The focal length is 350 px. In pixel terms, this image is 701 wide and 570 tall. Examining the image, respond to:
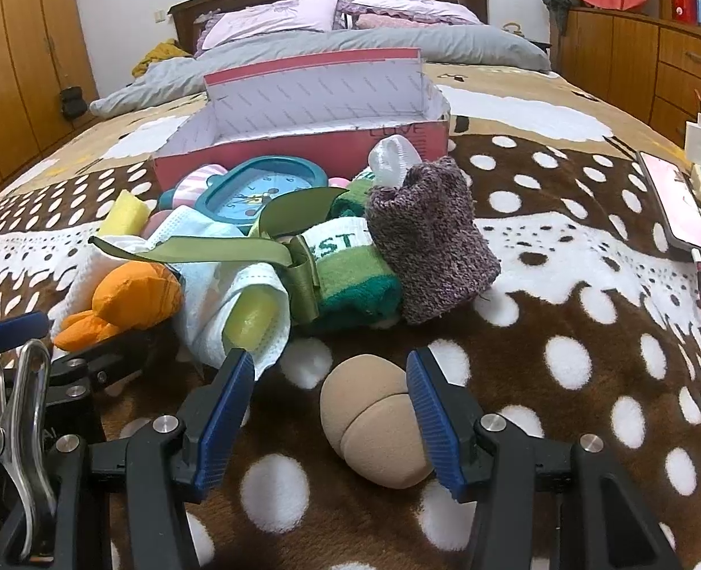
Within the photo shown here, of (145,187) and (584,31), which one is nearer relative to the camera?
(145,187)

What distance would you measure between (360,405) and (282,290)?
0.178 ft

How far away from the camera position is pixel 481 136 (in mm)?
335

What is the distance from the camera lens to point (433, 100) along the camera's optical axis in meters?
0.331

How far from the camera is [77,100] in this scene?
1.718 meters

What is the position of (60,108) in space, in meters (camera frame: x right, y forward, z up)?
(-2.065, 1.614, 1.236)

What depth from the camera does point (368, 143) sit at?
26.0 cm

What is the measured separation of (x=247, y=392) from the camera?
0.347 ft

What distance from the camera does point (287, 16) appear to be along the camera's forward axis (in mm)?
1261

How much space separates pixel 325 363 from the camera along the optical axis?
0.537 feet

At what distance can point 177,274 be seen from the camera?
145 mm

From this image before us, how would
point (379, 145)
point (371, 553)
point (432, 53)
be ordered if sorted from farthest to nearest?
point (432, 53), point (379, 145), point (371, 553)

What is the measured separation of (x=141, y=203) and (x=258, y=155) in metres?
0.110

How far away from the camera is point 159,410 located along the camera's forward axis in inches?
5.55

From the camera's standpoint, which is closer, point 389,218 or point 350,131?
point 389,218

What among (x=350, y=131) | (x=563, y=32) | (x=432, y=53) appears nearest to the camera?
(x=350, y=131)

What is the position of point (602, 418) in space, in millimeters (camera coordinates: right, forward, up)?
(117, 124, -63)

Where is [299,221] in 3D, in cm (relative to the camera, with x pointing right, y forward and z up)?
(-3.0, 20.7, 3.8)

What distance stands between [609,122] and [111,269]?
66.6cm

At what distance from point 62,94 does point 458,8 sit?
2.635m

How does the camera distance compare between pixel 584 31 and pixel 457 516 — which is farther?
pixel 584 31

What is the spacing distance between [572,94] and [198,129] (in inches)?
29.67

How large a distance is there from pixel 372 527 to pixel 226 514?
0.054 meters
